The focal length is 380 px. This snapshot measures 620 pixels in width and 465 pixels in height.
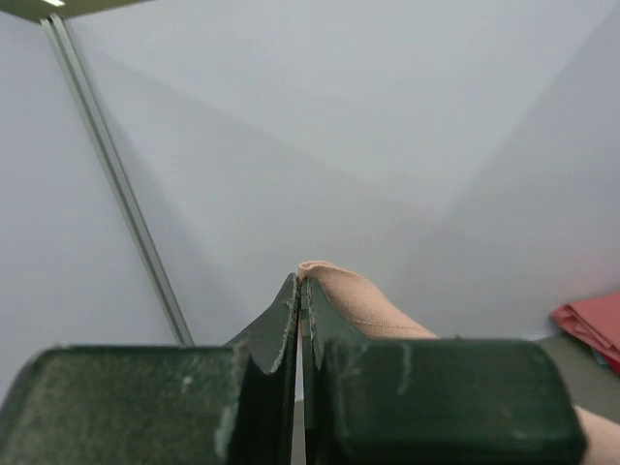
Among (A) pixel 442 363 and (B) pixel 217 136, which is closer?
(A) pixel 442 363

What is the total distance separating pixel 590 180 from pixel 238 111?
2.640ft

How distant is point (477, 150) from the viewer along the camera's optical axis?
81.8 centimetres

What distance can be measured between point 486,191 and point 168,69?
27.96 inches

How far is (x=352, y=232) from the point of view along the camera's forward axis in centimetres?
85.1

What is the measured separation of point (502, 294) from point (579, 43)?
573 mm

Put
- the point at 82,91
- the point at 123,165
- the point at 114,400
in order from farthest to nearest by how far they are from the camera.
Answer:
the point at 123,165
the point at 82,91
the point at 114,400

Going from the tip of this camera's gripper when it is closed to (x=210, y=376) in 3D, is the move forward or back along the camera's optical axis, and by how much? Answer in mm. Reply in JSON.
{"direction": "back", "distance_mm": 117}

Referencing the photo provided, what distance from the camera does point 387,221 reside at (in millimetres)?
852

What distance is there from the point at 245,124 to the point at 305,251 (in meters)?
0.30

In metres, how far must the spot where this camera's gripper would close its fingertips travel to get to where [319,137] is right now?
0.66

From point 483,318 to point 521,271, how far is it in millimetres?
149

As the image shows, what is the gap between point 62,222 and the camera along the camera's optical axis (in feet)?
2.48

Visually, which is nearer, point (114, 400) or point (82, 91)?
point (114, 400)

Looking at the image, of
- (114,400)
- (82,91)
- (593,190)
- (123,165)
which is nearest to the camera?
(114,400)

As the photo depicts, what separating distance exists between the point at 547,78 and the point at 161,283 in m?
0.93

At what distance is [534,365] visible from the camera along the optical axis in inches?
1.30

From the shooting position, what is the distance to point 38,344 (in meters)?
0.84

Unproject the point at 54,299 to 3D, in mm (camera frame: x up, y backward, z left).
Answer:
(-140, -810, 551)

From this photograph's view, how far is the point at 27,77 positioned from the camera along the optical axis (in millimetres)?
666

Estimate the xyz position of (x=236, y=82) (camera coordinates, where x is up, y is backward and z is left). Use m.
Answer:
(0.290, -0.725, 0.142)

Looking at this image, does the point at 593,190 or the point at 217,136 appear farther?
the point at 593,190

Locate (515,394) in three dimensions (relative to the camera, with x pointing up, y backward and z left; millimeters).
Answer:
(-13, -31, -17)

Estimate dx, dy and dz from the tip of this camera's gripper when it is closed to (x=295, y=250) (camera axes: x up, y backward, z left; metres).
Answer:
(-0.017, -0.702, 0.030)

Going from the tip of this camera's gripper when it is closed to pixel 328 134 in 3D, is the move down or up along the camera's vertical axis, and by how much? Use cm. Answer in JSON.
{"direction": "up", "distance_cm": 22.3}

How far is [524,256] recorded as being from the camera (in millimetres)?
917

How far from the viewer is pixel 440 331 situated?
966 millimetres
